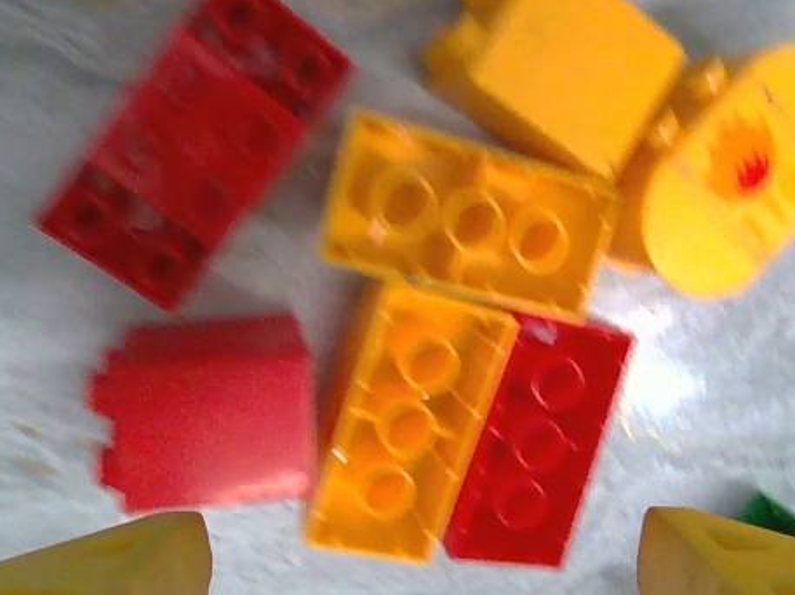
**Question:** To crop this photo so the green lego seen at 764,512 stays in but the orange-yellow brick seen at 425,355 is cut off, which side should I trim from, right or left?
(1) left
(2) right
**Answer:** 1

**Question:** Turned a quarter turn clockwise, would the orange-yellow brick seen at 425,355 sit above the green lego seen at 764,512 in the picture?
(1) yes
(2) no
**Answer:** 1

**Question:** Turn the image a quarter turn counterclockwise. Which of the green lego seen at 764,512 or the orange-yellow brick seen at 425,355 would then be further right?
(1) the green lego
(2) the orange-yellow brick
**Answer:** 1

